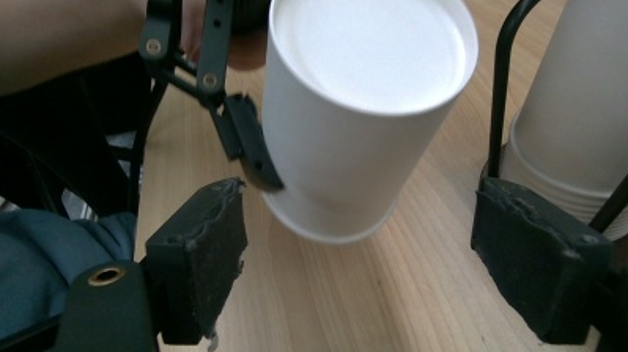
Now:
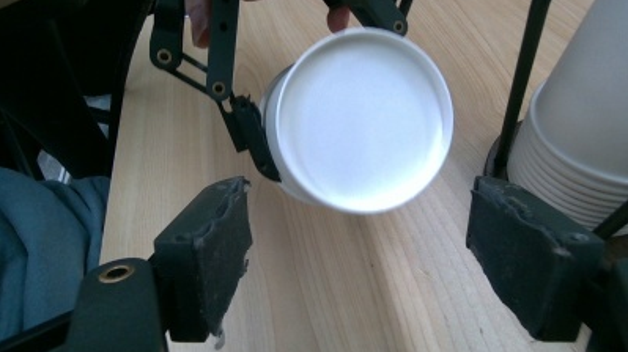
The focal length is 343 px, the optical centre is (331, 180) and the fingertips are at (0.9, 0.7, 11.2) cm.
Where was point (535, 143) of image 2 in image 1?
[519, 167]
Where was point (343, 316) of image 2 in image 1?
[355, 331]
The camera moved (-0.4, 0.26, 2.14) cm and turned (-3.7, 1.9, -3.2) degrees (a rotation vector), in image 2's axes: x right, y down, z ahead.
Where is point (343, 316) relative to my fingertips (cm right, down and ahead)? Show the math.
Same point in image 1: (355, 331)
Lens distortion: small
With the camera's turn undone = (355, 331) rotated by (3.7, -1.9, 3.2) degrees = (336, 306)
Shift in y = 306 - 316 = -10 px
Pixels from centre = 306 - 180 = 126 px
Depth = (focal length * move down - pixels from centre * move ahead) / shift = (343 * 0.26 - 126 * 2.14) / (-10) = (89.18 - 269.64) / (-10) = -180.46 / (-10) = 18.0 cm
Right of the camera = (x - centre x) * depth / focal length = (343 - 331) * 18.0 / 343 = 0.6 cm
Down from the camera = (y - centre y) * depth / focal length = (316 - 180) * 18.0 / 343 = 7.1 cm
Offset = (right, down, depth) - fingertips = (0.6, 7.1, 18.0) - (0.9, 0.7, 11.2) = (-0.3, 6.4, 6.8) cm
Would closing now pinch that exact spot? no
